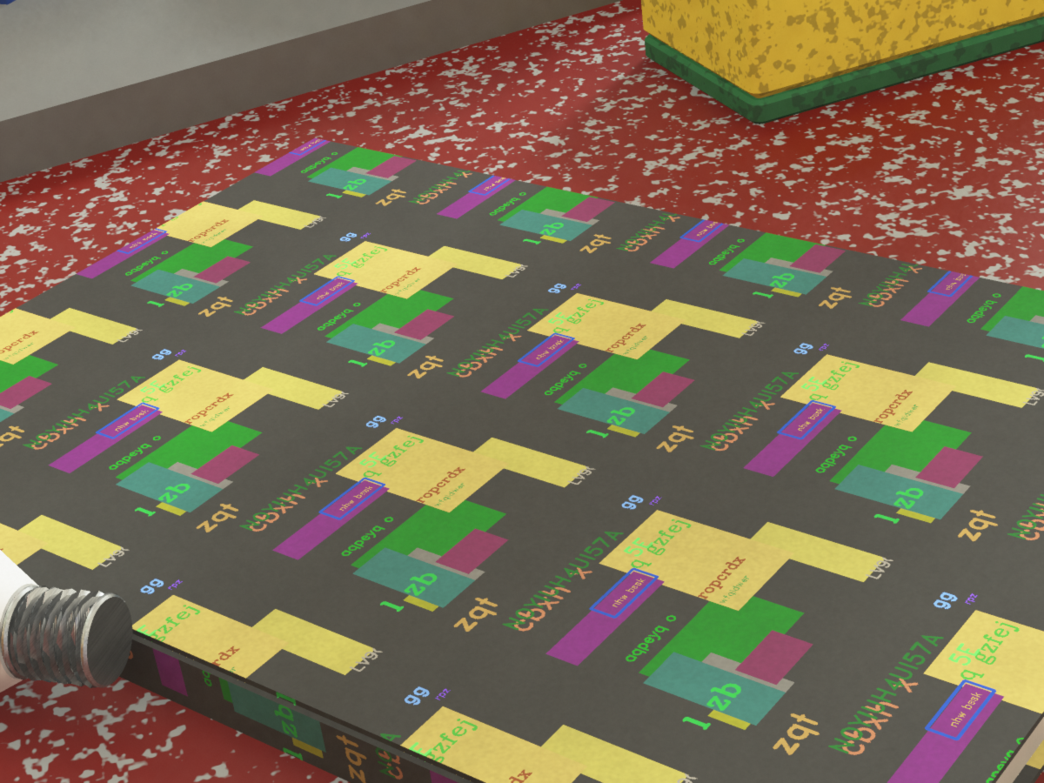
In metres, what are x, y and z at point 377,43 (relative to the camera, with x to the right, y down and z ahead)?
(-0.038, -0.090, 0.501)

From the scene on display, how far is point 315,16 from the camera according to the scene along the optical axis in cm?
50.3

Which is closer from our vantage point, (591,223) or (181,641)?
(181,641)

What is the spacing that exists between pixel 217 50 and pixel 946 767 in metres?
0.31

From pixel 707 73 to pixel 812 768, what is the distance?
250 mm

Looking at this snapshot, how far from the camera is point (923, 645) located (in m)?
0.26

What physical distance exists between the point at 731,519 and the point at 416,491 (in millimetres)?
52

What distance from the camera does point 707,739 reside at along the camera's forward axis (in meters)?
0.25

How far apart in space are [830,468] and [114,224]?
203 mm

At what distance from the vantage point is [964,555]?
11.02 inches

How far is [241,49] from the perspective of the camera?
48.8cm

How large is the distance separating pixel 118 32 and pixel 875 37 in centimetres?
19.8

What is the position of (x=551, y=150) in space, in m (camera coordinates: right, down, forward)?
(0.007, -0.056, 0.448)

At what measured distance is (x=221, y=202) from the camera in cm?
41.8

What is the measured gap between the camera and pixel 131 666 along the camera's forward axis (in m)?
0.29

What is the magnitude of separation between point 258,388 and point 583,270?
0.223 feet

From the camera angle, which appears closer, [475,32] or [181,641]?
[181,641]

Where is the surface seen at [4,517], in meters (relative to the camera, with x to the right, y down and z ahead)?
(-0.085, 0.021, 0.318)

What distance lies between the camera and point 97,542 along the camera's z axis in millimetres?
309

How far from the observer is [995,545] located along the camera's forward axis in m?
0.28

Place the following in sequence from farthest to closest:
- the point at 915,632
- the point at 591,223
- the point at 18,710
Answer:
the point at 591,223
the point at 18,710
the point at 915,632

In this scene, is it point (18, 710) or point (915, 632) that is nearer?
point (915, 632)

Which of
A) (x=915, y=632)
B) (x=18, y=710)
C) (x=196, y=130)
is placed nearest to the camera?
(x=915, y=632)
